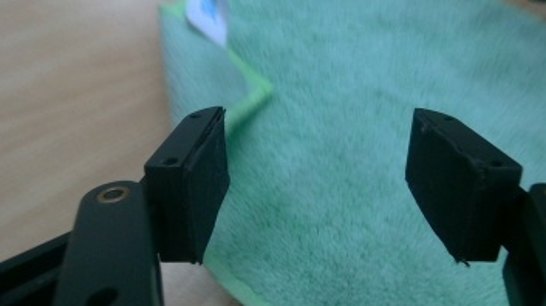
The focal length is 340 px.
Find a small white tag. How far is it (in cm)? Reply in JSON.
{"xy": [206, 2], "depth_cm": 18.8}
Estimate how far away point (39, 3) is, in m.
0.193
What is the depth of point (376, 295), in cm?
13.9
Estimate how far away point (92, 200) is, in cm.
7.3
